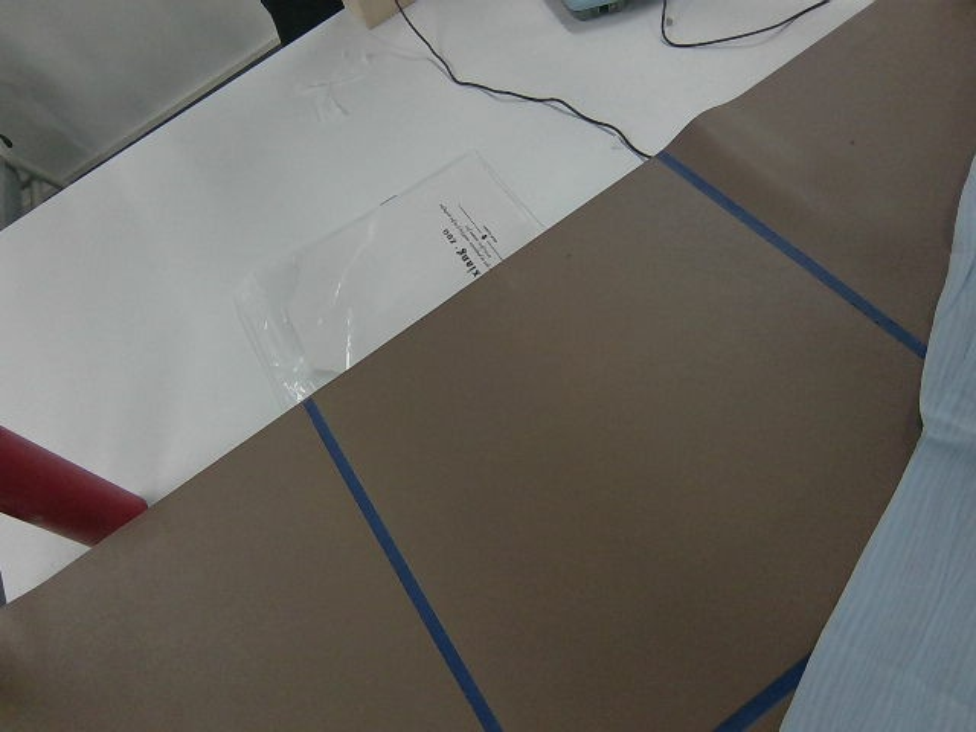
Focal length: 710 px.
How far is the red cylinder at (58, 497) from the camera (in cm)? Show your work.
Real size ≈ 5.8 cm
Opposite edges: (44, 526), (74, 466)
Size in the image = √((74 - 44)² + (526 - 466)²) = 67 px
Depth = focal length · real size / size in the image = 710 · 5.8 / 67 = 61.5 cm
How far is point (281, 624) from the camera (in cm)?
53.8
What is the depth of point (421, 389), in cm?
60.9
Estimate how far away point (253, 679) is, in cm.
52.3
